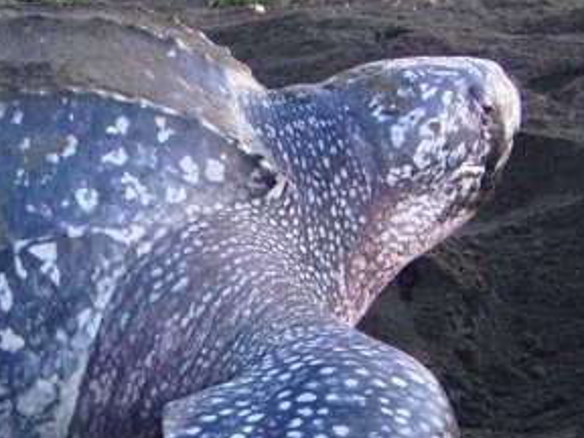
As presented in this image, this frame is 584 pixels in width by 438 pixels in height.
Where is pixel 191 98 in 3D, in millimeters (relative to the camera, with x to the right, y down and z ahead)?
(-176, -211, 2404)

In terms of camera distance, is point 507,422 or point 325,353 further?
point 507,422

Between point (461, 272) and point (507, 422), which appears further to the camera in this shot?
point (461, 272)

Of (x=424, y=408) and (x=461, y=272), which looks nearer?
(x=424, y=408)

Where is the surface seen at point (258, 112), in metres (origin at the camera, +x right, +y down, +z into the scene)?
(-0.06, -0.20, 2.60)

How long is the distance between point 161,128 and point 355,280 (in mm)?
592

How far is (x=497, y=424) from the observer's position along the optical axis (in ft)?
8.26

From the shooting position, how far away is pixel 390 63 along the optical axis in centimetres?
292

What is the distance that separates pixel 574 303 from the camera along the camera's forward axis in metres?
2.96

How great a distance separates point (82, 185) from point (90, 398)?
1.12 feet

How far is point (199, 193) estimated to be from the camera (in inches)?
90.6

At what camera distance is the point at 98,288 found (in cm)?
216

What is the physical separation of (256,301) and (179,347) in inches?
6.0

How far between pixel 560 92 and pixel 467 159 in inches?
43.2

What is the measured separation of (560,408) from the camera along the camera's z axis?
2.55m

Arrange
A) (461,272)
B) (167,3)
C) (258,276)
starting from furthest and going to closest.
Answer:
1. (167,3)
2. (461,272)
3. (258,276)

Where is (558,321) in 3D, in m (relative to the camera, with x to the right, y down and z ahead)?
(0.56, 0.22, 2.92)

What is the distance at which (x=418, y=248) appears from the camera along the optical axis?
2836 millimetres

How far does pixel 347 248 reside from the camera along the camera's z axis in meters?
2.64

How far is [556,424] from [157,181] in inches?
33.4

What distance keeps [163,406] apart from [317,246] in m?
0.51

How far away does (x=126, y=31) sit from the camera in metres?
2.44

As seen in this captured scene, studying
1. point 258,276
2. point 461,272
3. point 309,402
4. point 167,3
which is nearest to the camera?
point 309,402
